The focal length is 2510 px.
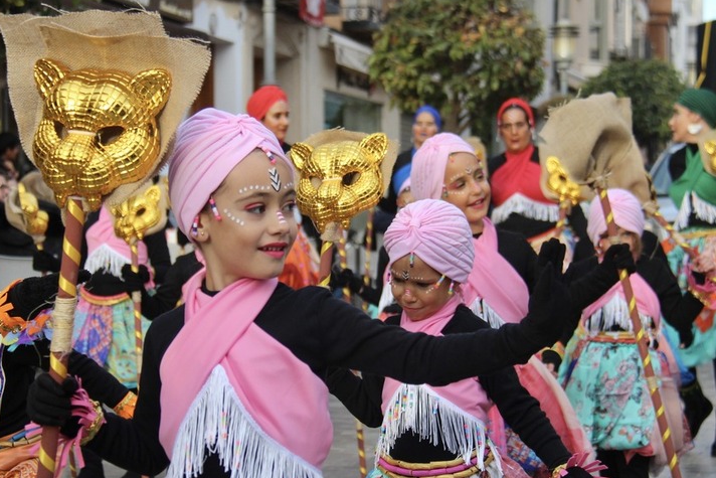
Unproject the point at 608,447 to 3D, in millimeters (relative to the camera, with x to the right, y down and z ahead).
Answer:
(1165, 966, 11680)

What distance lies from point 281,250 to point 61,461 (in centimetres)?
269

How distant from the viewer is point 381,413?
8.86 metres

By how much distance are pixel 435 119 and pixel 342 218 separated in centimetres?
903

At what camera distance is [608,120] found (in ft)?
30.8

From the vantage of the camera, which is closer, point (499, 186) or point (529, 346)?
point (529, 346)

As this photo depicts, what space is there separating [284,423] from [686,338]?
6.77 m

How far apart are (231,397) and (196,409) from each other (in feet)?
0.36

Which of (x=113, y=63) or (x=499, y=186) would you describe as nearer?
(x=113, y=63)

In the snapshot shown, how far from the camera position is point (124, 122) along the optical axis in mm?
5836

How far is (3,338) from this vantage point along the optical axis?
7.16 m

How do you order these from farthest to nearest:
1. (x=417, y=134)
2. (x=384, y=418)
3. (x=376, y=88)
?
1. (x=376, y=88)
2. (x=417, y=134)
3. (x=384, y=418)

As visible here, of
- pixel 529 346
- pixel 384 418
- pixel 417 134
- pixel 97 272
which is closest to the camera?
pixel 529 346

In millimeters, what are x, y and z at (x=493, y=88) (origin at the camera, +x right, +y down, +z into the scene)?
(1641, -1831, 30577)

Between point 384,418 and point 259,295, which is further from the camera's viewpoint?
point 384,418

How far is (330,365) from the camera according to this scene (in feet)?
20.0

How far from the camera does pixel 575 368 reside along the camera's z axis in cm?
1220

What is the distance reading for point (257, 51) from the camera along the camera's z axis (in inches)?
1480

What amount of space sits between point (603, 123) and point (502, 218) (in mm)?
6059

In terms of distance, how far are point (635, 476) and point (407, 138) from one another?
39595mm

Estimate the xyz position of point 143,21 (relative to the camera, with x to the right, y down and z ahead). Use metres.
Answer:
(-0.50, -0.51, 5.89)

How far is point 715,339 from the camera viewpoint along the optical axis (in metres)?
16.6

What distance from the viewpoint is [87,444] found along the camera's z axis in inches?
245
